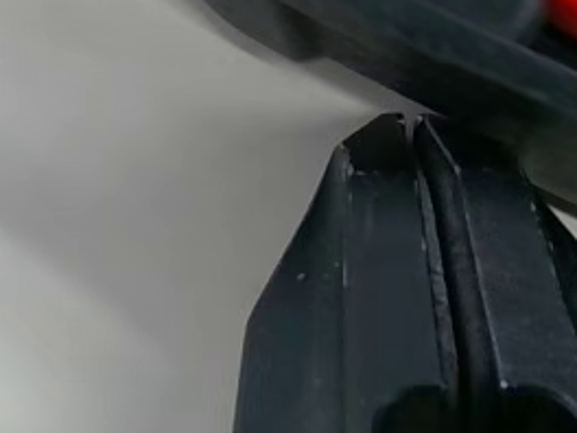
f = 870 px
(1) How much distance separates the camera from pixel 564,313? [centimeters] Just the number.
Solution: 6.5
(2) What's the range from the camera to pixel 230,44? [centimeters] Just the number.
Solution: 10.8
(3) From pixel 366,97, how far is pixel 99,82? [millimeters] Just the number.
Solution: 33
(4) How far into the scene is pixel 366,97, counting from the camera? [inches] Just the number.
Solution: 4.1
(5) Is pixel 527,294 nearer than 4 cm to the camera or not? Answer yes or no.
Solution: No.
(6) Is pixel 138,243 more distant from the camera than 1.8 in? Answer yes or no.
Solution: Yes.
